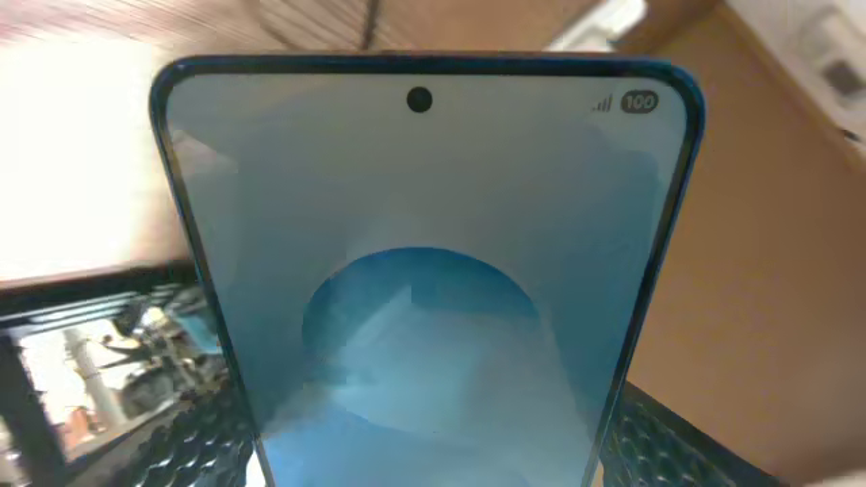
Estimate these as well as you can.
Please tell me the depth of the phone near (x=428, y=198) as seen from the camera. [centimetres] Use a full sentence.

From the lens, the phone near (x=428, y=198) is about 6.7 cm away.

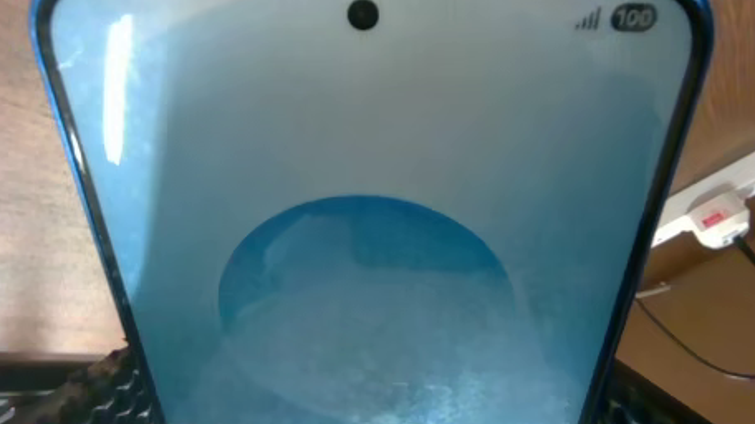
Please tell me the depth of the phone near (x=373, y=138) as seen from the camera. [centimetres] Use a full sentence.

From the lens, the phone near (x=373, y=138) is about 6.7 cm away.

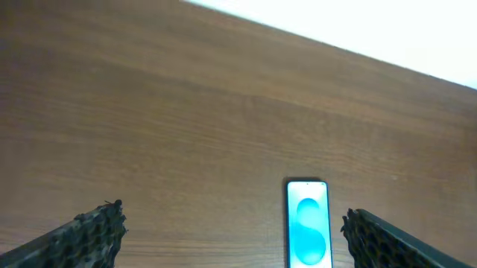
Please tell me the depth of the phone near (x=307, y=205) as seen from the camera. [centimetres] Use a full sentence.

From the lens, the phone near (x=307, y=205) is about 40.1 cm away.

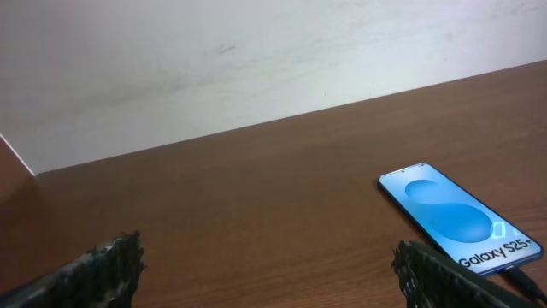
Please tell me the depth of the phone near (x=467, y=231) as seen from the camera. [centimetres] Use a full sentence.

From the lens, the phone near (x=467, y=231) is about 27.5 cm away.

